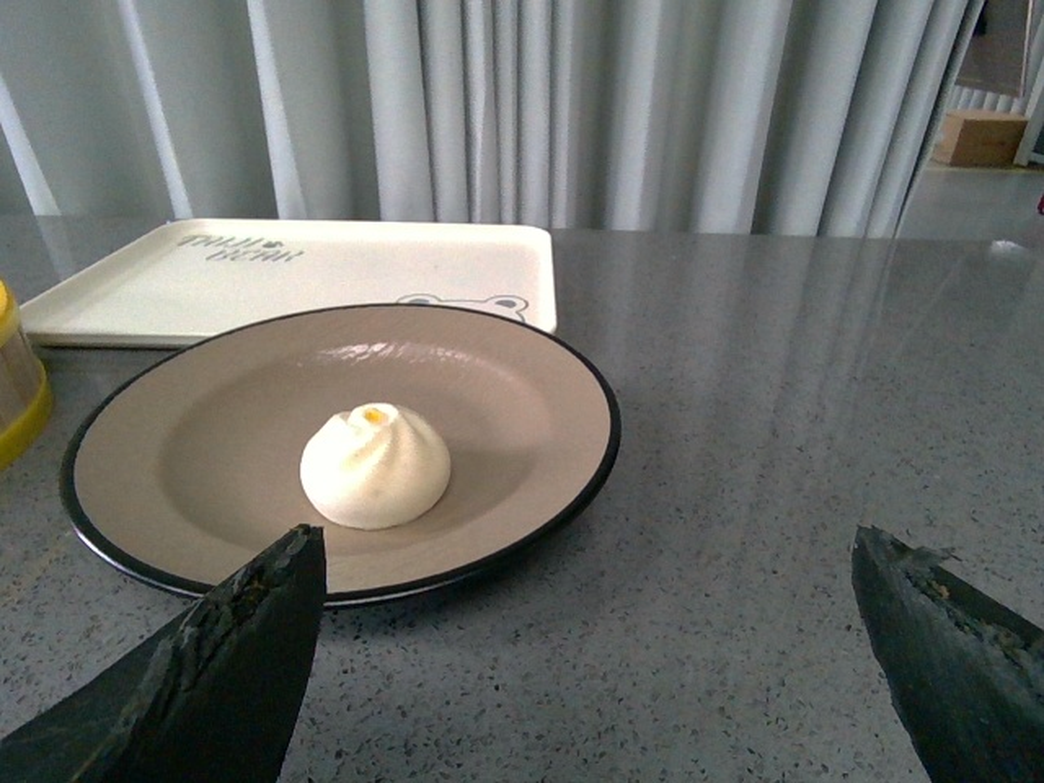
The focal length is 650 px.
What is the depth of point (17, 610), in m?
0.245
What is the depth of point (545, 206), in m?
0.695
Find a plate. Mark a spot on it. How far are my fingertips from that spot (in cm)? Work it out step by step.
Where the fingertips would meet: pixel (573, 545), depth ≈ 10.0 cm
Plate: pixel (180, 473), depth ≈ 26.5 cm
Ahead = object depth - fingertip depth = 26.5 - 10.0 = 16.5 cm
Right of the fingertips ≈ -14.8 cm
Down from the fingertips ≈ 0.8 cm
Total distance = √(ahead² + right² + down²) = √(16.5² + (-14.8)² + 0.8²) = 22.2 cm
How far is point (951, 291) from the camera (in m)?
0.562
